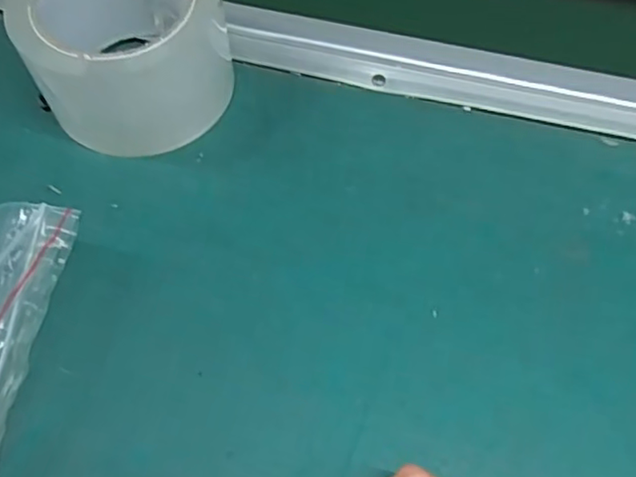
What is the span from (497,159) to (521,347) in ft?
0.361

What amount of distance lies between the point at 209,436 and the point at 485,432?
0.118 meters

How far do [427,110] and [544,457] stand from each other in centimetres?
19.6

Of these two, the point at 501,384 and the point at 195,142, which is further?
the point at 195,142

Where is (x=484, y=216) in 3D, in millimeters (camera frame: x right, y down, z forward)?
(86, -11, 320)

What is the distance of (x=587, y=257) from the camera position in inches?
12.04

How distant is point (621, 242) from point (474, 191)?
0.251ft

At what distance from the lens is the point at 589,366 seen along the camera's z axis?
276 mm

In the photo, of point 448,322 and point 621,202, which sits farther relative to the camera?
point 621,202

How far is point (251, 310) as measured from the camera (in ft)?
0.965

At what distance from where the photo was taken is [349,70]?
1.234 feet

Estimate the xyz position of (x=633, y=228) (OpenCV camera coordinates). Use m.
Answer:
(0.159, -0.005, 0.315)

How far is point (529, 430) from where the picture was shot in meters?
0.262

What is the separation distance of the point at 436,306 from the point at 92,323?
0.518 feet

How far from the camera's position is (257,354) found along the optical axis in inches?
11.01

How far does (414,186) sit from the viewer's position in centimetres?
33.3

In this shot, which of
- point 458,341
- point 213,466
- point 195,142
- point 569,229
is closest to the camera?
point 213,466

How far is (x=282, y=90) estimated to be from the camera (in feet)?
1.206

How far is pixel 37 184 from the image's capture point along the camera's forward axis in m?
0.329

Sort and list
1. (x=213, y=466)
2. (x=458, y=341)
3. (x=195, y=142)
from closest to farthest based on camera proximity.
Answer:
(x=213, y=466) → (x=458, y=341) → (x=195, y=142)

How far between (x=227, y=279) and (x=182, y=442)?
81 mm

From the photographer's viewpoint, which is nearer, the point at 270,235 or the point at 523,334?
the point at 523,334

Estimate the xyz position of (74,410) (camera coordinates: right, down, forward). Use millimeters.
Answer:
(-103, 73, 257)
